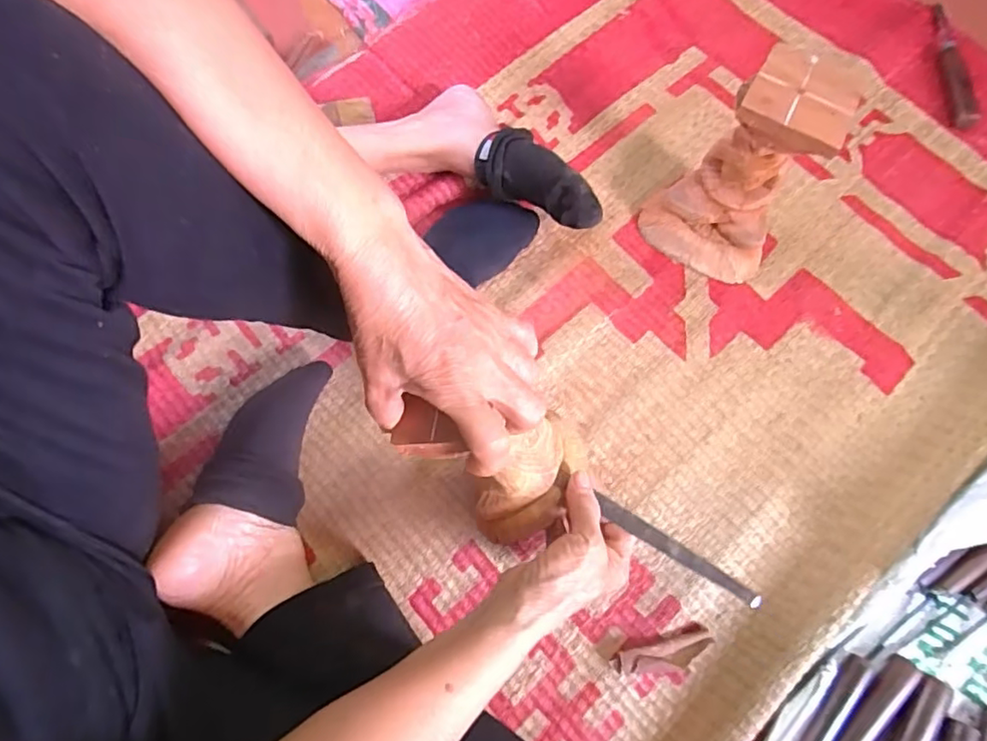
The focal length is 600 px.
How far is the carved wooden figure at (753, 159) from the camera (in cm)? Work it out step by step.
Edges: (830, 53), (683, 264)
Physical size ~ 22.6 cm
Size in the image = sqrt((830 - 683)**2 + (264 - 53)**2) = 257 px
Depth = focal length * physical size / size in the image = 600 * 22.6 / 257 = 52.8 cm
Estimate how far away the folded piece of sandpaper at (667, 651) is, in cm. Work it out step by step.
Edges: (614, 669), (712, 637)
Physical size ~ 8.2 cm
Size in the image = sqrt((712 - 614)**2 + (669 - 637)**2) = 103 px
Depth = focal length * physical size / size in the image = 600 * 8.2 / 103 = 47.8 cm
